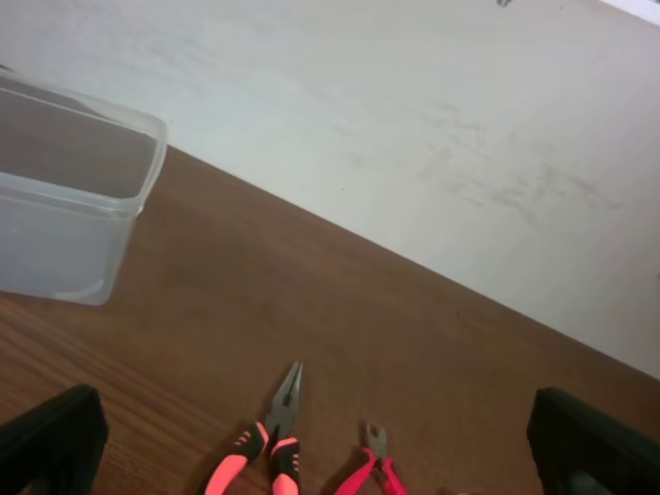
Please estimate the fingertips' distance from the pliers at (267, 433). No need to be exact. Around 21 cm, I'd say.
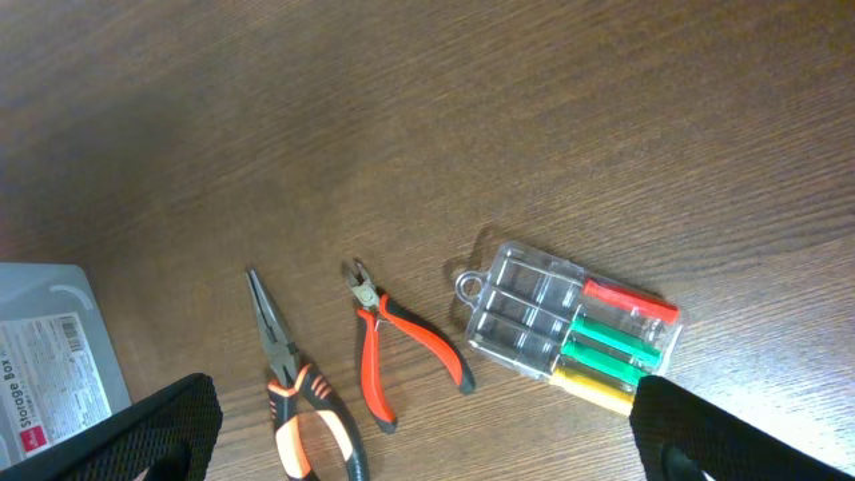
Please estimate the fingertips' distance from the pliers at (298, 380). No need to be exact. Around 22 cm, I'd say.
